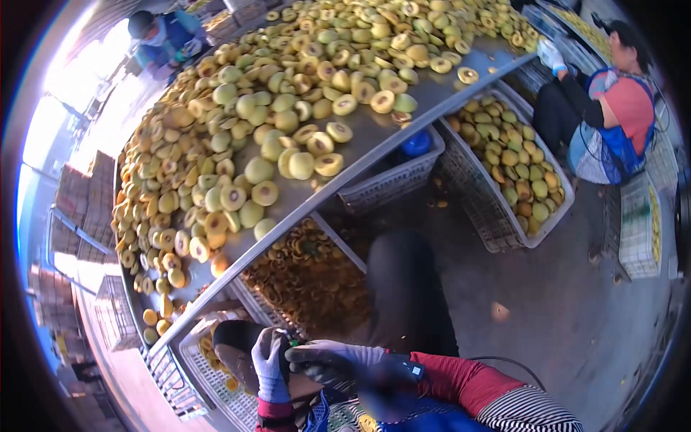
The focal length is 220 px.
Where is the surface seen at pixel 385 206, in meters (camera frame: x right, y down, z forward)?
(0.112, -0.059, 0.835)

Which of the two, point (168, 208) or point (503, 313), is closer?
point (168, 208)

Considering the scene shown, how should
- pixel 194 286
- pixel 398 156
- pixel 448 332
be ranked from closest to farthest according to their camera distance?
1. pixel 448 332
2. pixel 194 286
3. pixel 398 156

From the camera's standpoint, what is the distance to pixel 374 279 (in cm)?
39.3

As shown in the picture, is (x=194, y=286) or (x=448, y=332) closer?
(x=448, y=332)

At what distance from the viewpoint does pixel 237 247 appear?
49.5 cm

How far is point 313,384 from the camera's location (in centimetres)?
36.4

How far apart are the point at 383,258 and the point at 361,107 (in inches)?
15.19

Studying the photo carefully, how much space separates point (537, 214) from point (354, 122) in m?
0.63

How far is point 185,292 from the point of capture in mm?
473

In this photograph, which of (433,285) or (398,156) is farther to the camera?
(398,156)

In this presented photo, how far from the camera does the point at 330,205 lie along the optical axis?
83.0 cm

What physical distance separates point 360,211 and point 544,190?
26.66 inches

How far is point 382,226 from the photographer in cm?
85.4

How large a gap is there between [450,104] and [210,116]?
0.64m

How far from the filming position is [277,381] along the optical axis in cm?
27.6

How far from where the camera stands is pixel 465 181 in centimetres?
71.0

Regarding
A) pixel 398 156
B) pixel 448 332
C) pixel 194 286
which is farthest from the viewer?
pixel 398 156

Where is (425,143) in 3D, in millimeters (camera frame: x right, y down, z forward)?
(206, -232, 603)

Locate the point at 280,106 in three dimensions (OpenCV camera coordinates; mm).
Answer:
(-196, -301, 497)

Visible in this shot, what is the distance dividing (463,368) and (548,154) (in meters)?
0.78

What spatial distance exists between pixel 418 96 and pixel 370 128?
0.21m

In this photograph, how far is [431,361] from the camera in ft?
0.96
